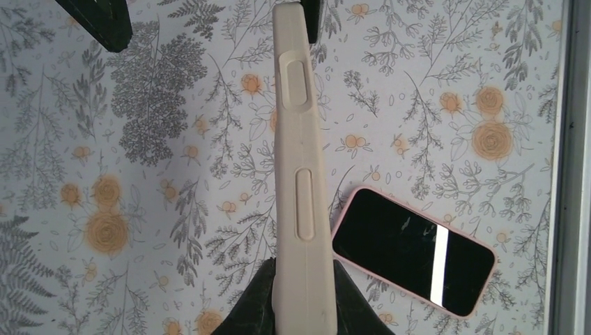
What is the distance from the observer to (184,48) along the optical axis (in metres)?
0.315

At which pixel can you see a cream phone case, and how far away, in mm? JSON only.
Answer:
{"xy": [300, 160], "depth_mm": 76}

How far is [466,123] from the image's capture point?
11.83 inches

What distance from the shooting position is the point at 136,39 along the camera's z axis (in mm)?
318

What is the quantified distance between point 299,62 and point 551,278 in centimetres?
34.4

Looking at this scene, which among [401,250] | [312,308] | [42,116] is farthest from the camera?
[42,116]

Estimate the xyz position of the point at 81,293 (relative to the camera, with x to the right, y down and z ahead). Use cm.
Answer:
(-21.9, 12.9, 30.5)

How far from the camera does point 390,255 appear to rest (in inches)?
11.21

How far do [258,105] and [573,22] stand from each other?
33.1 cm

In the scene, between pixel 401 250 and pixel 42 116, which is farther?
pixel 42 116

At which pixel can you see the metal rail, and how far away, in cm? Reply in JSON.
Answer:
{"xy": [567, 168], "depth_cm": 29.6}

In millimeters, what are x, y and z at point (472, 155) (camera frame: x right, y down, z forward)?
(175, -11, 299)

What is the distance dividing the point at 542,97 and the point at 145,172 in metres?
0.410

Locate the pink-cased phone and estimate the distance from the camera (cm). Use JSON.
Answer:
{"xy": [414, 252], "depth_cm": 28.4}

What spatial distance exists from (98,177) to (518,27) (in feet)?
1.503

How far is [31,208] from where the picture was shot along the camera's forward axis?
12.27 inches

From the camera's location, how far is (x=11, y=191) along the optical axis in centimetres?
31.3

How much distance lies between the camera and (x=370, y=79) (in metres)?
0.306

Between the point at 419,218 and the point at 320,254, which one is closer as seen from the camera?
the point at 320,254

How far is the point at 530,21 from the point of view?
0.997 feet
